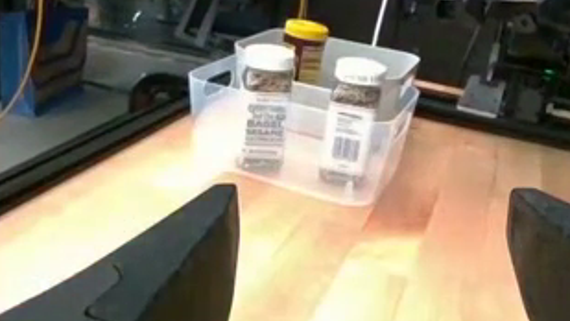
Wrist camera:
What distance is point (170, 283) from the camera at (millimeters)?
72 mm.
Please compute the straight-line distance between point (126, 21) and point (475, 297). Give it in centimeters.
390.3 cm.
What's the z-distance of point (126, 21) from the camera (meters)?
3.991 m.
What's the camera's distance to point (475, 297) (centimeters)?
42.3 cm.
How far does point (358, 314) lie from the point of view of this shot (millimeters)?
397 mm.
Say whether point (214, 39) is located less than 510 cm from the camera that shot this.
Yes.
